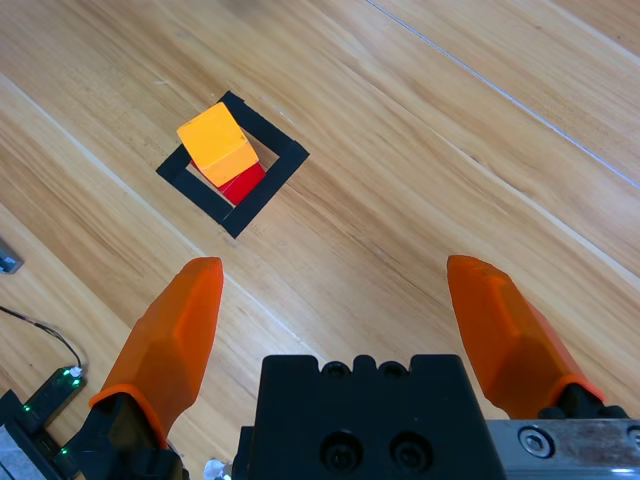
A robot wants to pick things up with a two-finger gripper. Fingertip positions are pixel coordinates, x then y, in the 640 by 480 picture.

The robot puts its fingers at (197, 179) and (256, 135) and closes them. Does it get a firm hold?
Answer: Yes

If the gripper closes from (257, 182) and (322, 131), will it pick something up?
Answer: No

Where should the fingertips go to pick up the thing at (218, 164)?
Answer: [[190, 173], [257, 131]]

